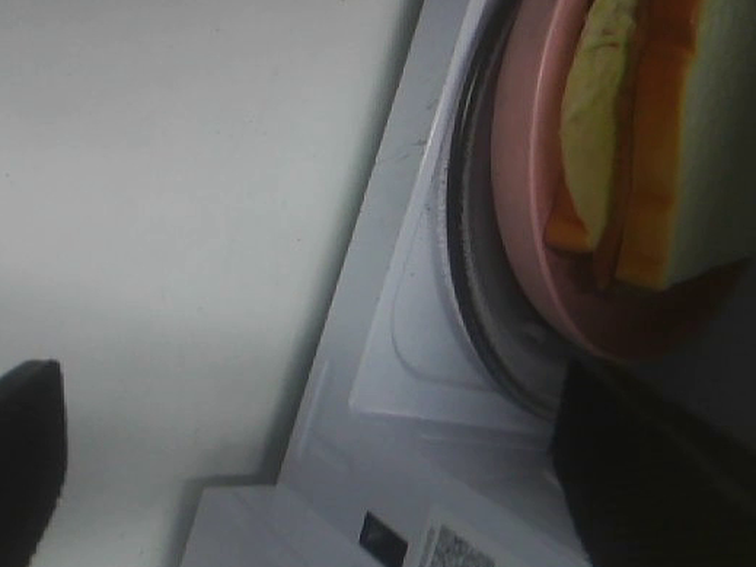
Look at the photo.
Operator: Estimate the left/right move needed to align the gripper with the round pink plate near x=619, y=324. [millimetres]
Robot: 143 to the right
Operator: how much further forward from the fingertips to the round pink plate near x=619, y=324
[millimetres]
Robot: 189
